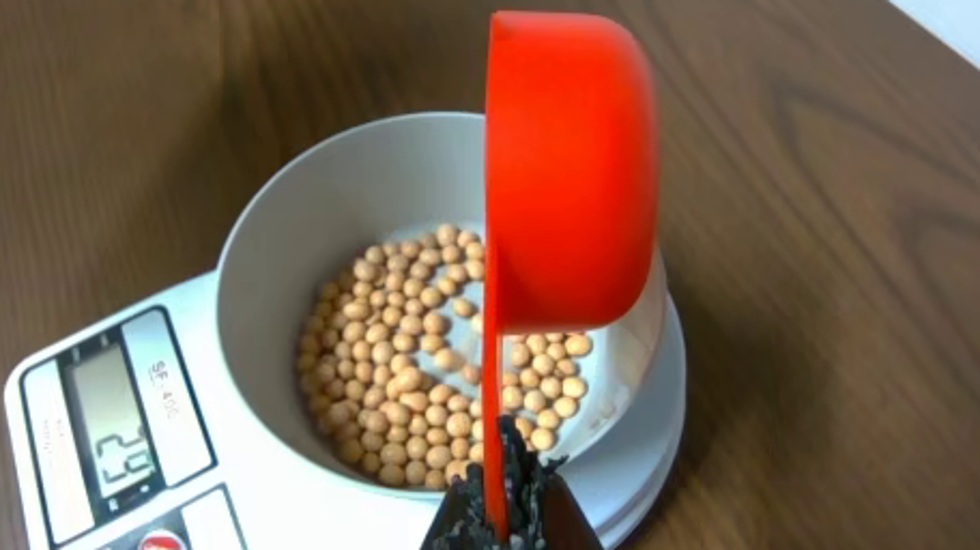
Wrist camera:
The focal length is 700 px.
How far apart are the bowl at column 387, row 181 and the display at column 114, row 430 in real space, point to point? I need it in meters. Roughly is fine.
0.12 metres.
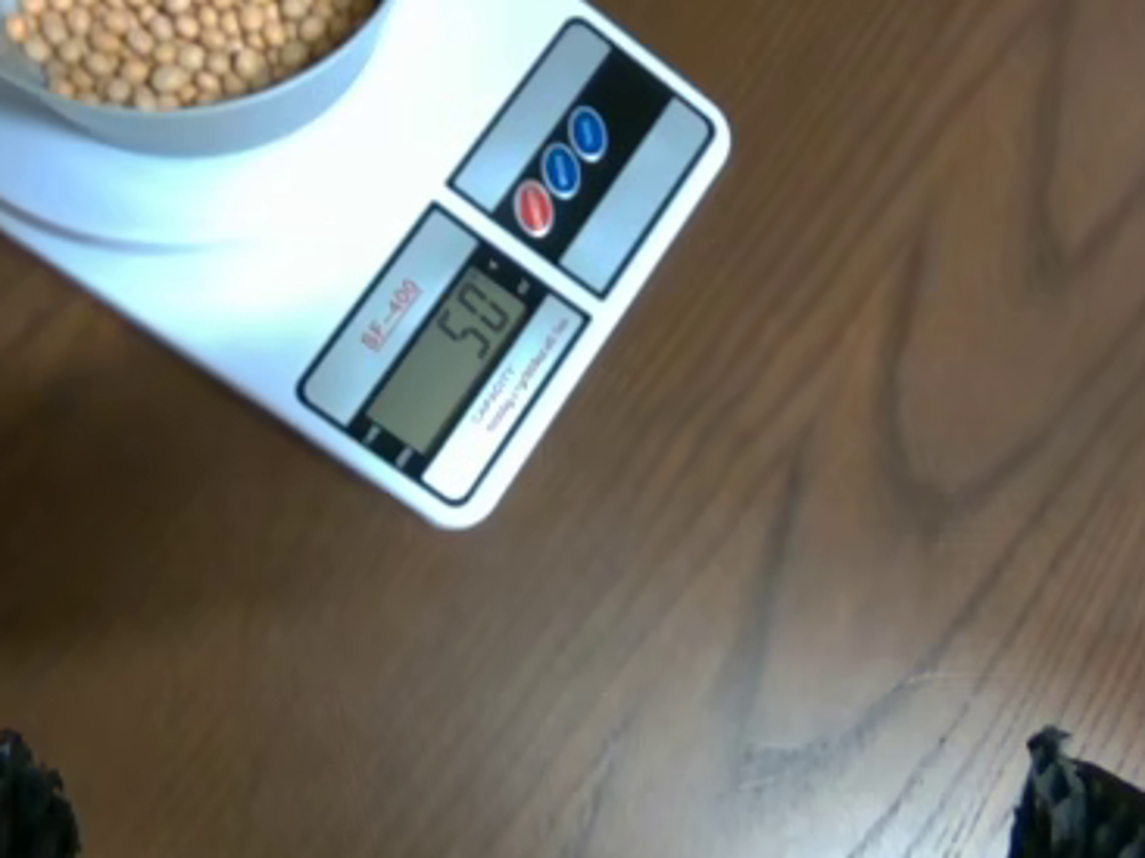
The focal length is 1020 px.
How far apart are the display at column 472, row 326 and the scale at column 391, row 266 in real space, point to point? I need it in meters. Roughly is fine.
0.03 metres.
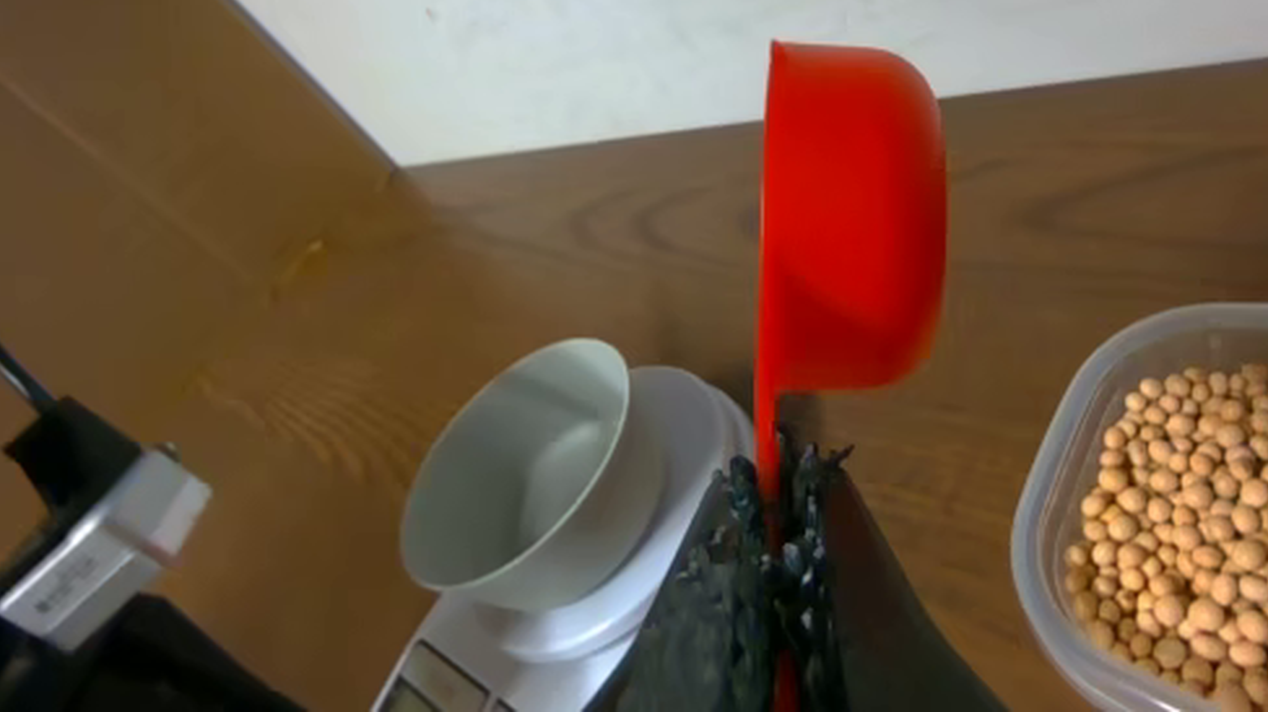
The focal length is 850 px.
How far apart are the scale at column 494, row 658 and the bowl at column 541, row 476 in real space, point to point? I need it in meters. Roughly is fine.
0.08 metres.
